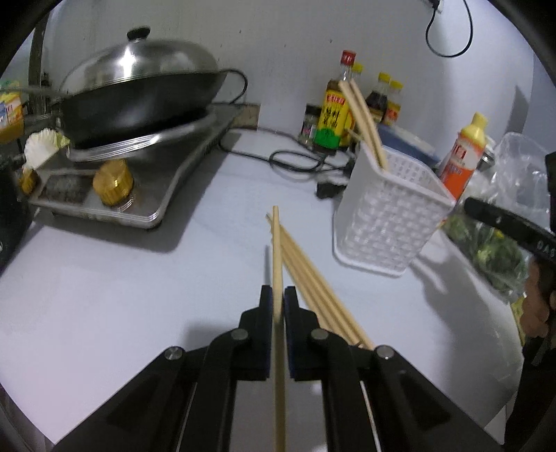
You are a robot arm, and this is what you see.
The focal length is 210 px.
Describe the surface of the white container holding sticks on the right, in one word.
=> Perforated
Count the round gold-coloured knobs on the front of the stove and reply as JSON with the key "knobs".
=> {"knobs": 2}
How far off is the white perforated utensil basket at (390,216) from whoever took this picture?
=> 0.176 meters
Determine the distance from the lidded wok at (138,83) to the white perforated utensil basket at (390,216).
=> 0.289 meters
the depth at the surface at (189,235)?
=> 0.229 meters
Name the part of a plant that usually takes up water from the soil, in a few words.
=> The roots
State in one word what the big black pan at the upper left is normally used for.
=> Cooking
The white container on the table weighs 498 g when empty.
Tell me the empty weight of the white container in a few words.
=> 498 g
What's the range from the camera to the lidded wok at (138,83)?
=> 0.144 meters
